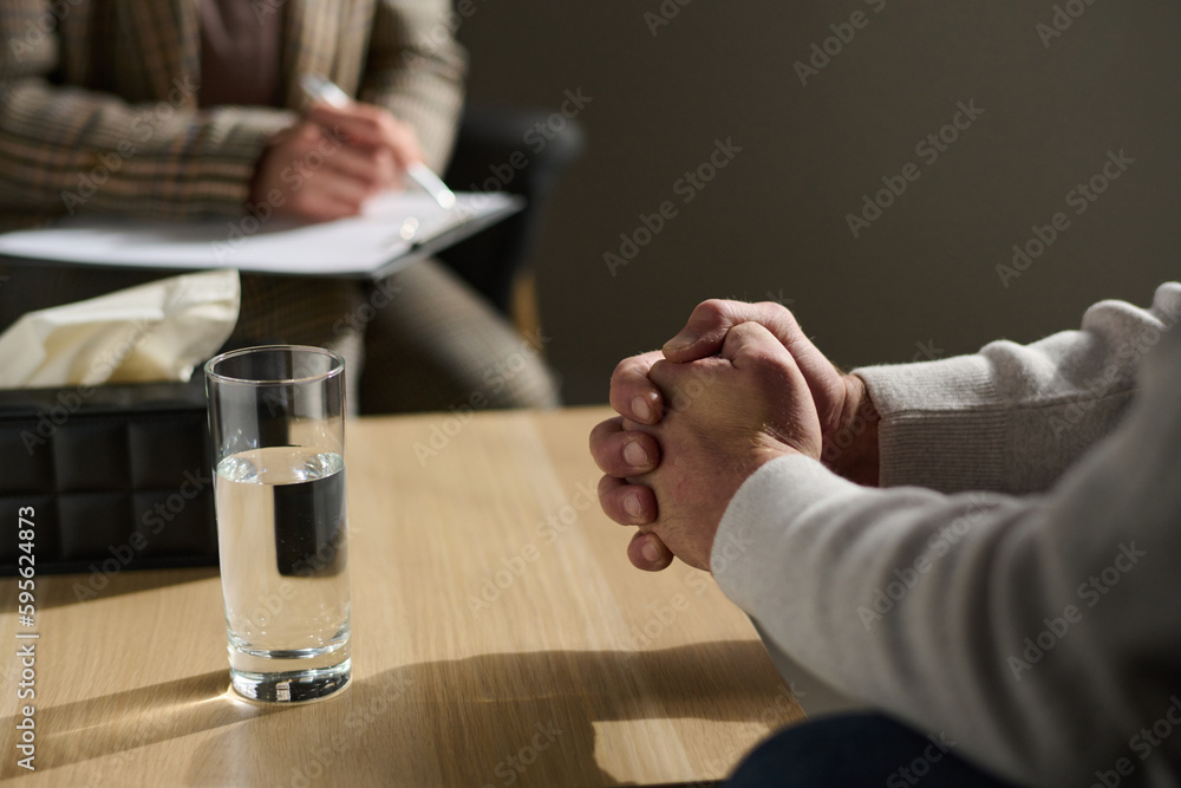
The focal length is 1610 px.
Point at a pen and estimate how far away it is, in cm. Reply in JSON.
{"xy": [413, 170], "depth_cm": 104.6}
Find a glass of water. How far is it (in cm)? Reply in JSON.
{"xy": [284, 519], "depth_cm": 56.8}
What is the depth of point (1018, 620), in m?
0.471
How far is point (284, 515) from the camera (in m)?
0.568
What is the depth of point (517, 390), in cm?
114.1
